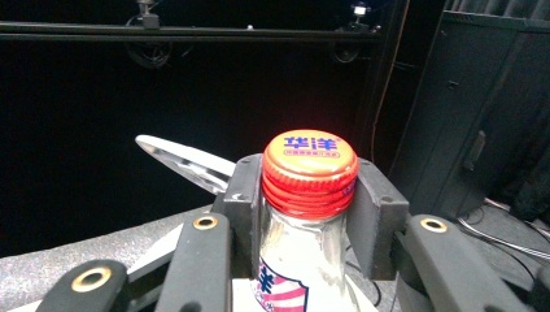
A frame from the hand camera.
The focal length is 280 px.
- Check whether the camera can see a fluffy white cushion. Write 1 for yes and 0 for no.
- 0
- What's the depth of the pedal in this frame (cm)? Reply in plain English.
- The camera can't see the pedal from here.
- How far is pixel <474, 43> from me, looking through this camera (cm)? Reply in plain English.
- About 111.1 centimeters from the camera.
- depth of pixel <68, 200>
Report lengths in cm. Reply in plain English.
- 106.1 centimeters from the camera.
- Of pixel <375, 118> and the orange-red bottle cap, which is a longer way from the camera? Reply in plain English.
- Pixel <375, 118> is more distant.
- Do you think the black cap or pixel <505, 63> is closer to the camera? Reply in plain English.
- I don't see a black cap.
